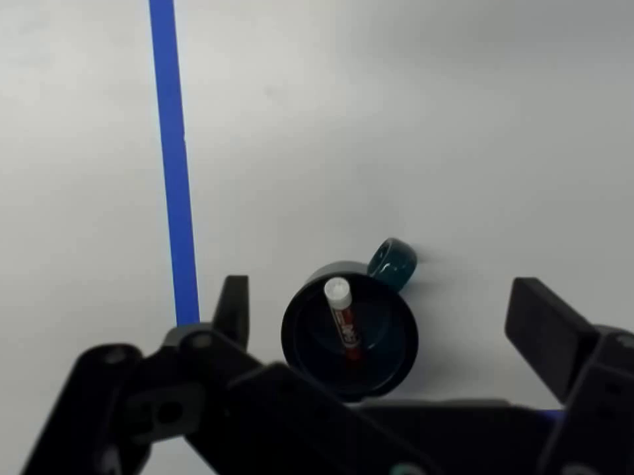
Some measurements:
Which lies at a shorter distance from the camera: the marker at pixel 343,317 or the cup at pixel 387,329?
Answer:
The marker is nearer the lens.
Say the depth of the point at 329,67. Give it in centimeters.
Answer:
Somewhere near 43.7cm.
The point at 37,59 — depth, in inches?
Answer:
It's roughly 17.7in from the lens.
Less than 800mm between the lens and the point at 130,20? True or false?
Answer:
true
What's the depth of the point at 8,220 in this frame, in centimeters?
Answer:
Maybe 46.9cm.
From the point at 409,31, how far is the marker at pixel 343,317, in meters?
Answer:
Looks like 0.255m.
